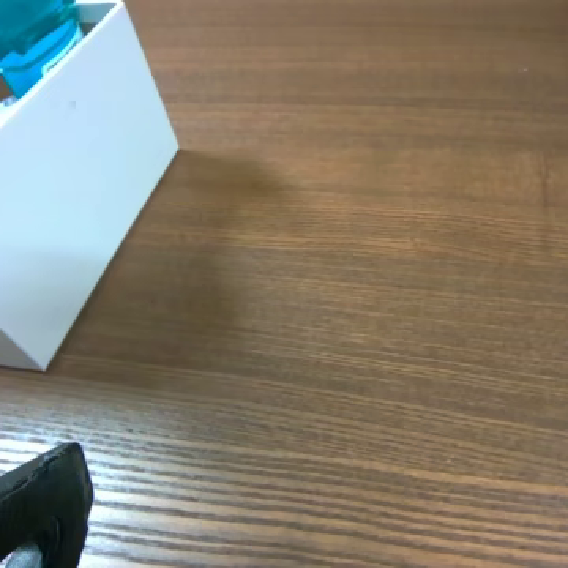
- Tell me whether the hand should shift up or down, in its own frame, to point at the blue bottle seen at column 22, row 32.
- Up.
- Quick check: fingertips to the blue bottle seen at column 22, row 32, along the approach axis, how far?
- 19.8 cm.
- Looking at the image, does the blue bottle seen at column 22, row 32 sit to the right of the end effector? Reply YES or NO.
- NO.
